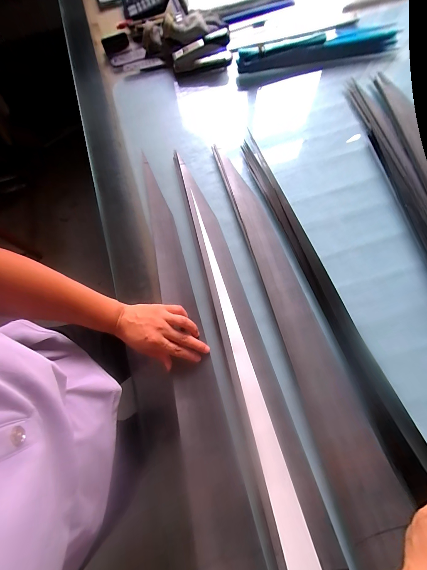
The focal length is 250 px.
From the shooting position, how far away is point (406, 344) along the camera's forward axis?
1.484 ft

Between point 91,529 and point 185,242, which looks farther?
point 185,242

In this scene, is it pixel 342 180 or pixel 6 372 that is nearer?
pixel 6 372

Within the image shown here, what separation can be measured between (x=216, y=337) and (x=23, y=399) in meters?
0.294

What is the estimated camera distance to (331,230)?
525mm

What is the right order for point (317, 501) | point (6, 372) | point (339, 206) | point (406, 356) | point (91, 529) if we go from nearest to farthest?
point (6, 372) → point (91, 529) → point (317, 501) → point (406, 356) → point (339, 206)

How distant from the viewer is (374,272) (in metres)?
0.498

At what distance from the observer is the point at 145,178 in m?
0.580

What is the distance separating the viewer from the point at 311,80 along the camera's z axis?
2.510 feet

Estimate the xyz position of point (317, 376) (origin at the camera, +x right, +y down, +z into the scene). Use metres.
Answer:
(0.171, 0.151, 0.420)

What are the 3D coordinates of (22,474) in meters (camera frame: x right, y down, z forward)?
(-0.140, 0.138, 0.186)

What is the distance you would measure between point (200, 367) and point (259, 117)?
0.825 metres

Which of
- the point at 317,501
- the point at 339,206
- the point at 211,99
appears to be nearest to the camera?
the point at 317,501

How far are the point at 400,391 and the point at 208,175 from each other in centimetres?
55.8

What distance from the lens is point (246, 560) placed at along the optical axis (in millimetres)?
369

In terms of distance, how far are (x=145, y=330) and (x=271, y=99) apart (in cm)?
80.1

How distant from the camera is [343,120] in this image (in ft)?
2.021

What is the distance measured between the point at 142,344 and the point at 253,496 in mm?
293

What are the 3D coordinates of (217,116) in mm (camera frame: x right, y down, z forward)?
(12, -550, 832)

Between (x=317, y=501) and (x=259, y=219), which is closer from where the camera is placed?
(x=317, y=501)

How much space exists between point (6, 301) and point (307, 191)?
22.78 inches

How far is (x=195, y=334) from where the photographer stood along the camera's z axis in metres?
0.450

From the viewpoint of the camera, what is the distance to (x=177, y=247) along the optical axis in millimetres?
499
